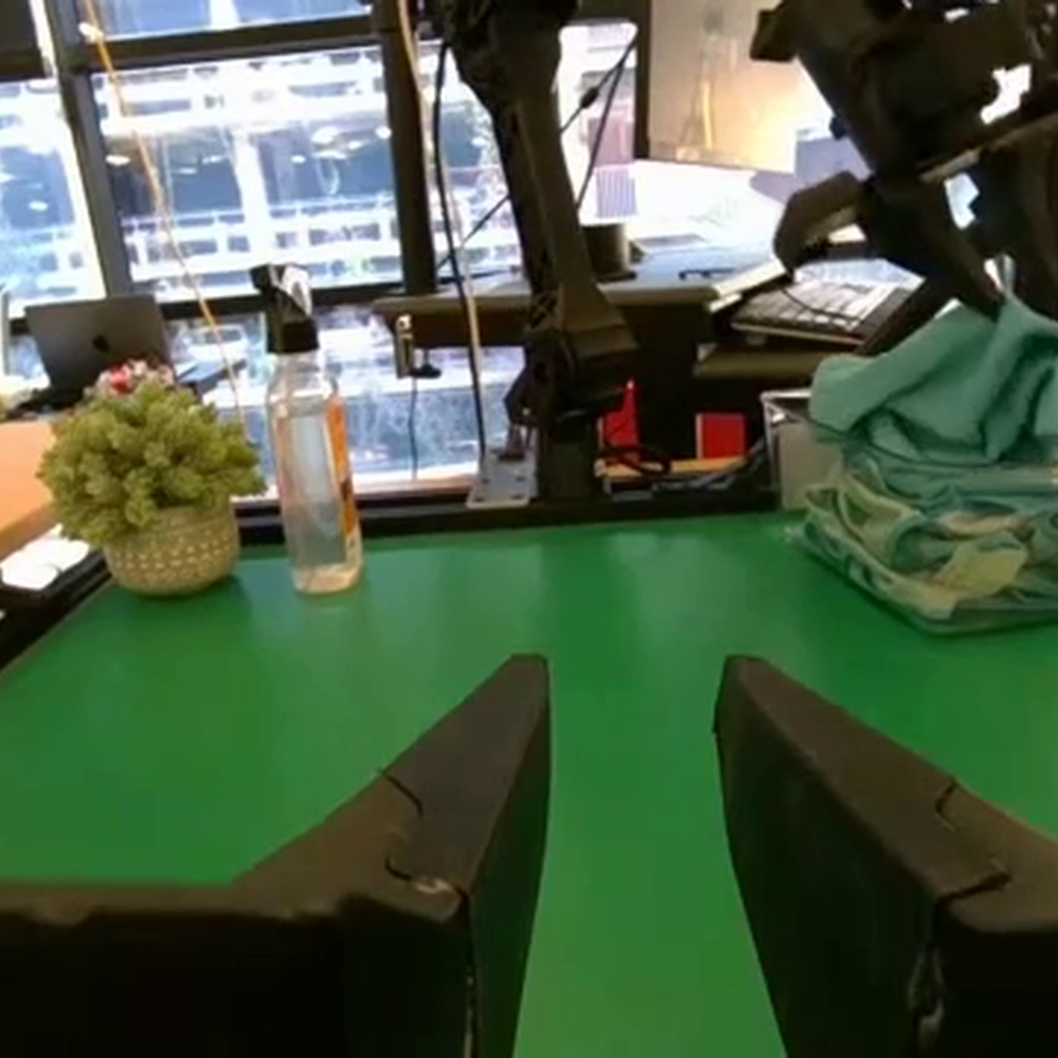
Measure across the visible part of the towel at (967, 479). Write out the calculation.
Actual span ≈ 17.3 cm
Opposite edges: (963, 308), (972, 628)
Span in pixels = √((972 − 963)² + (628 − 308)²) = 320 px
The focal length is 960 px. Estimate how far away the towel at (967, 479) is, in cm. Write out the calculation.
Depth = focal length × actual span ÷ span in pixels = 960 × 17.3 ÷ 320 = 51.9 cm
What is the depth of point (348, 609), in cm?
63.5
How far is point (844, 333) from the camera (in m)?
1.033
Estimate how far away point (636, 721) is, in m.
0.469
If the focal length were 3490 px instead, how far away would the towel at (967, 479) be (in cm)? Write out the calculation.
Depth = focal length × actual span ÷ span in pixels = 3490 × 17.3 ÷ 320 = 188.7 cm
